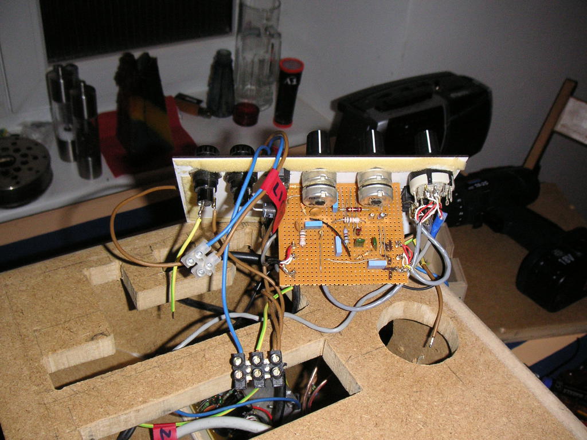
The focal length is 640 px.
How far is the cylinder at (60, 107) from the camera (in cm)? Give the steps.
Endpoints: (62, 64), (62, 160)
True size: about 17.4 cm
Apparent size = 160 - 64 = 96 px
Depth = focal length * true size / apparent size = 640 * 17.4 / 96 = 116.0 cm
